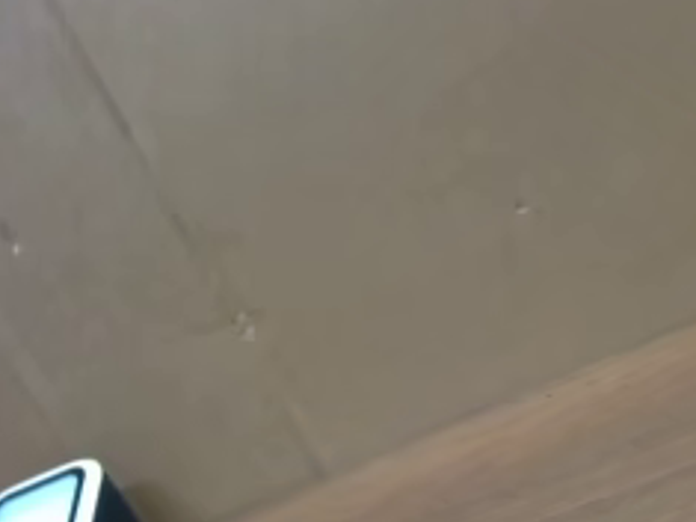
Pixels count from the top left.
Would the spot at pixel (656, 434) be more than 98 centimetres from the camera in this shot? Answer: No
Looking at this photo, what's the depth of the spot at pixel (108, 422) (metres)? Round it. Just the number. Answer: 0.68
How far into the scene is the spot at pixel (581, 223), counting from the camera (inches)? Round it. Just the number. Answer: 24
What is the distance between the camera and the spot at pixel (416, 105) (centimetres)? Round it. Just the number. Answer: 60
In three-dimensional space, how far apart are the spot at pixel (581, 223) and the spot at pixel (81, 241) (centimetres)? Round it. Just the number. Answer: 31
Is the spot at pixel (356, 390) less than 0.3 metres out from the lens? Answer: No
